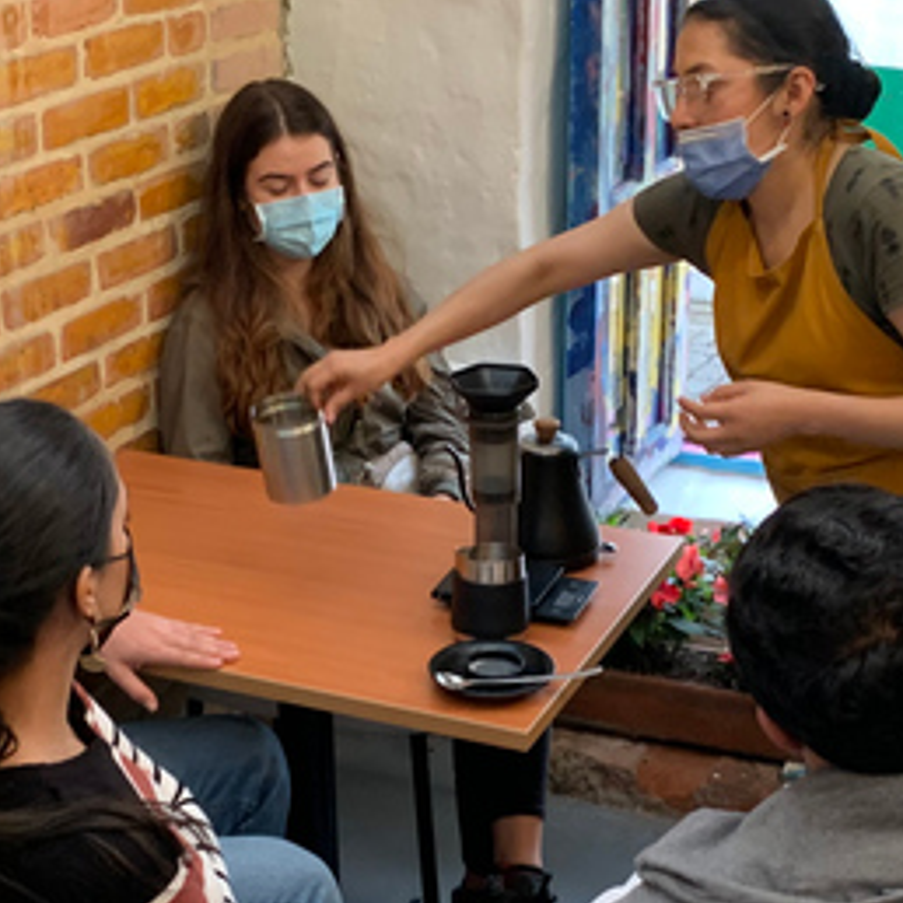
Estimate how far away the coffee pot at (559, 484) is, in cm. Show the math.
Edge pixels: (555, 419), (555, 565)
Real size ≈ 20.1 cm
Size in the image = 565 − 419 = 146 px
Focal length ≈ 1820 px
Depth = focal length × real size ÷ size in the image = 1820 × 20.1 ÷ 146 = 250.6 cm
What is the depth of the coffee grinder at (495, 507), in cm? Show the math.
Edge pixels: (493, 363), (490, 641)
Real size ≈ 35.7 cm
Size in the image = √((493 − 490)² + (641 − 363)²) = 278 px
Depth = focal length × real size ÷ size in the image = 1820 × 35.7 ÷ 278 = 233.7 cm
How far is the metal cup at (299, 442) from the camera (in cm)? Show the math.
Edge pixels: (294, 392), (294, 506)
Real size ≈ 16.0 cm
Size in the image = 506 − 392 = 114 px
Depth = focal length × real size ÷ size in the image = 1820 × 16.0 ÷ 114 = 255.4 cm
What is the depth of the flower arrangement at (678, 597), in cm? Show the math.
Edge pixels: (690, 519), (670, 676)
Real size ≈ 30.0 cm
Size in the image = √((690 − 670)² + (676 − 519)²) = 158 px
Depth = focal length × real size ÷ size in the image = 1820 × 30.0 ÷ 158 = 345.6 cm
